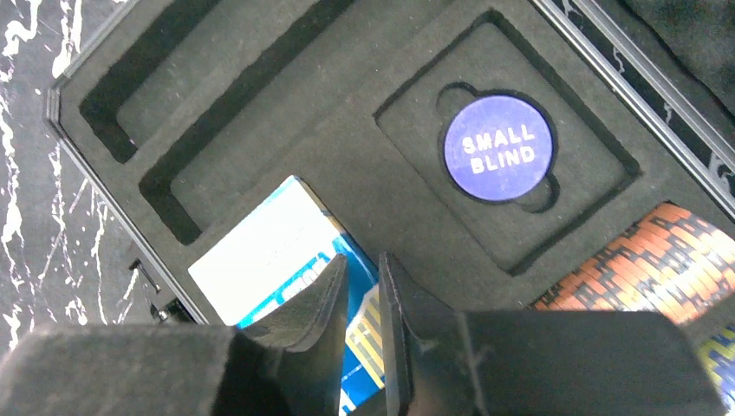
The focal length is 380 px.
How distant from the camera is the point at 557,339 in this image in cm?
3.2

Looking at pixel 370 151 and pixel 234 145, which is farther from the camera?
pixel 234 145

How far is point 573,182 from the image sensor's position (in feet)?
0.525

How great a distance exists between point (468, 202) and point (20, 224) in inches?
11.69

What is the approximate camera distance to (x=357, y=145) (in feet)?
0.527

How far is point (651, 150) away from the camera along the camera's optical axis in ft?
0.472

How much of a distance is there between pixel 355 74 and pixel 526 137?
8.5cm

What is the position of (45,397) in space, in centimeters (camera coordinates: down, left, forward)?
(1.5, 2.5, 2.9)

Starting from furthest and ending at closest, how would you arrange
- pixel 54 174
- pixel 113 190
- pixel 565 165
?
pixel 54 174 → pixel 113 190 → pixel 565 165

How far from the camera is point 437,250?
157 mm

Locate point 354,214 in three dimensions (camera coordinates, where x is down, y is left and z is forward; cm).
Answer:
(0.1, 0.6, 16.2)

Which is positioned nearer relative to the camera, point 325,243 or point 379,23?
point 325,243

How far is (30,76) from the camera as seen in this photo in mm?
248

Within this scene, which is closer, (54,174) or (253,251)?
(253,251)

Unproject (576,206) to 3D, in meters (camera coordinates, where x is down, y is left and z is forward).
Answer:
(-0.002, -0.089, 0.160)

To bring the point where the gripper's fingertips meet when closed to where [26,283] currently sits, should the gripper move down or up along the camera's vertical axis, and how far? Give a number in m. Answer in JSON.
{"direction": "down", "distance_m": 0.031}

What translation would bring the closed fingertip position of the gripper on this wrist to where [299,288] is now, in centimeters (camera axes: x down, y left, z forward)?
(1.3, 2.7, 0.7)

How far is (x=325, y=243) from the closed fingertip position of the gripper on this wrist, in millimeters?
17

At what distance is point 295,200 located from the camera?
15.6 cm

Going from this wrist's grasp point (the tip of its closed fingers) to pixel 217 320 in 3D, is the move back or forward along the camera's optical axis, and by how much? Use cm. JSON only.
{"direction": "forward", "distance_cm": 2.5}

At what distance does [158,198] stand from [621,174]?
0.703 feet

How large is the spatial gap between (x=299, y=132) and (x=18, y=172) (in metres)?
0.215

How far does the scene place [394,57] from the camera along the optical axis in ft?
0.515

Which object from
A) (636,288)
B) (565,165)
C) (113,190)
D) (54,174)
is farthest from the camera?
(54,174)

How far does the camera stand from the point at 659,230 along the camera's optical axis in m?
0.136

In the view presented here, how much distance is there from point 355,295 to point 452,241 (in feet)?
0.149

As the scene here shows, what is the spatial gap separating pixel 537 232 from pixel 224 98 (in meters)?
0.154
